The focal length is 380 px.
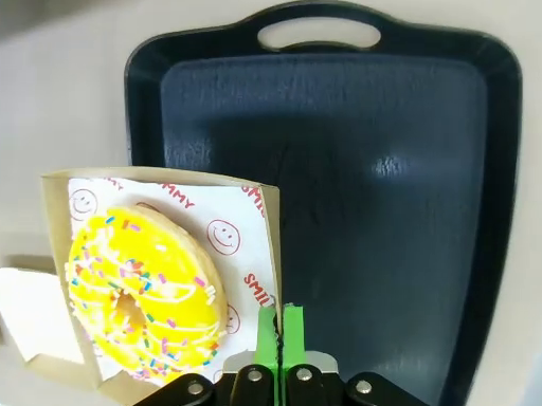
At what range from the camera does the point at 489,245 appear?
0.843 feet

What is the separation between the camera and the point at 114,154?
31.2 centimetres

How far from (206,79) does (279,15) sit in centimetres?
7.7

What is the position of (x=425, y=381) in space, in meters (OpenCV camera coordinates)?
(0.142, 0.163, 0.308)

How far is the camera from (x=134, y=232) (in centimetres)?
13.9

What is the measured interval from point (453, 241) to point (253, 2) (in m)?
0.237

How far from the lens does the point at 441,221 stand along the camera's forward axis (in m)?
0.272

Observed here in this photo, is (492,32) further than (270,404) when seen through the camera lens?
Yes

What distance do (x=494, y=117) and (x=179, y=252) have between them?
0.234 metres

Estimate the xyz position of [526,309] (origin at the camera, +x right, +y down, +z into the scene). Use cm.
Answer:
(22.6, 9.1, 27.7)

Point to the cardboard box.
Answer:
[157,173]

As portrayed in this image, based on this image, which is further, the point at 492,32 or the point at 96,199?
the point at 492,32

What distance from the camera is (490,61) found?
0.227 m

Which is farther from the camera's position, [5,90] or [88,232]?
[5,90]

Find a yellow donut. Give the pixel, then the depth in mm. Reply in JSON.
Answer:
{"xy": [161, 271], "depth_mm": 139}

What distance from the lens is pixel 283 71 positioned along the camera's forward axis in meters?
0.268

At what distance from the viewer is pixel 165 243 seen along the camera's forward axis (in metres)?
0.137

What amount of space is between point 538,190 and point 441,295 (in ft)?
0.385

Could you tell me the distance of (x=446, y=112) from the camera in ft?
0.831
